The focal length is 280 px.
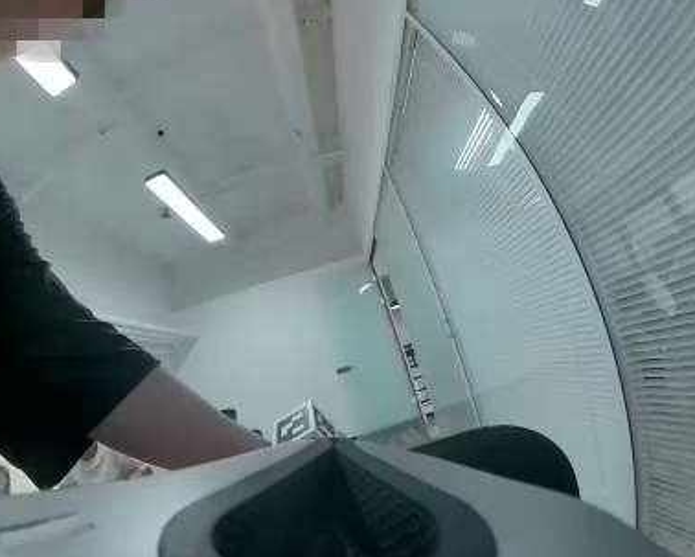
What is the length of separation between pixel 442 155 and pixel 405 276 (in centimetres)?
137.2

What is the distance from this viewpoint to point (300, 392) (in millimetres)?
3480

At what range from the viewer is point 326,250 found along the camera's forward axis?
4.05 meters

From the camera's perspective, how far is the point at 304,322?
3761 mm

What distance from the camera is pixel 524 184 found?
81.2 centimetres

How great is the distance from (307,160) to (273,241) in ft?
4.58

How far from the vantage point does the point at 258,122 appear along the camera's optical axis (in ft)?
8.49

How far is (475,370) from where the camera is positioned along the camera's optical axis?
1.55 m

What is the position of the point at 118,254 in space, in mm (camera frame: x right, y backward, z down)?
(-2912, -2967, -362)

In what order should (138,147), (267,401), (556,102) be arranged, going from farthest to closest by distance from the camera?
(267,401) > (138,147) > (556,102)

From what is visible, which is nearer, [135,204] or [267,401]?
[135,204]

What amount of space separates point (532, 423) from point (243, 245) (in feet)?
13.33

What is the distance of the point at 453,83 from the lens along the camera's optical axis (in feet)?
3.27

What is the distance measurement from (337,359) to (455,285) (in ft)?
7.90

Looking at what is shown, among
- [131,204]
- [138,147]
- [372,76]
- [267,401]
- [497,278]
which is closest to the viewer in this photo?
[497,278]

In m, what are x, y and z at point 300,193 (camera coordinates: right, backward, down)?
(-0.648, -3.794, -1.184)

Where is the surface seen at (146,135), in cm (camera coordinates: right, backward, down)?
(-187.2, -215.2, -138.7)

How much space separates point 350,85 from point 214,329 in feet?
11.36

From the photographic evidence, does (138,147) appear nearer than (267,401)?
Yes

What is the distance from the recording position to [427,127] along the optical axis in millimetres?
1354

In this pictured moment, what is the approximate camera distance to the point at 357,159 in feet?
8.94

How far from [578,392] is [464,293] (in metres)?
0.82
